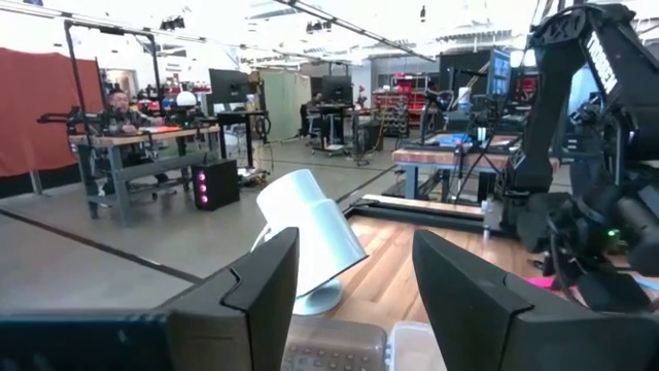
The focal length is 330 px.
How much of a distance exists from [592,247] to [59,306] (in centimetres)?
277.3

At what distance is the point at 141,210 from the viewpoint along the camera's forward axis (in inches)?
154.76

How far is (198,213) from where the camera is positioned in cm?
376.7

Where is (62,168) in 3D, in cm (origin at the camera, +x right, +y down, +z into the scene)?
(-361.7, -26.6, 442.7)

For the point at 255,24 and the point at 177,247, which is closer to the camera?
the point at 177,247

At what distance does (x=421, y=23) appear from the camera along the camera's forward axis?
221.03 inches

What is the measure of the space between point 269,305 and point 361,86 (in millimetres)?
6399

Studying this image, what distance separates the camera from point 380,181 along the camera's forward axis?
4.222 m

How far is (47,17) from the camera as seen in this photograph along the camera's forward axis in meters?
4.146

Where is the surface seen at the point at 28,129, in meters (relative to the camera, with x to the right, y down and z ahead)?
(-3.475, -0.675, 3.778)

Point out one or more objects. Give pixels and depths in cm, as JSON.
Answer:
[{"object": "white cylinder", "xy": [308, 237], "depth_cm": 43.0}]

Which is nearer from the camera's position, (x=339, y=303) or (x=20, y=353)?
(x=20, y=353)

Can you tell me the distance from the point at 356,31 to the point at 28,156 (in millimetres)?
4995

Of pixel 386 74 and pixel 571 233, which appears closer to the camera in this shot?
pixel 571 233

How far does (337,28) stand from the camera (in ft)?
19.390

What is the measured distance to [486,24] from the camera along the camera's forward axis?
540.9cm

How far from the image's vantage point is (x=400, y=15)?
5.632 metres

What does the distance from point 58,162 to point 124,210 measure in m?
1.439
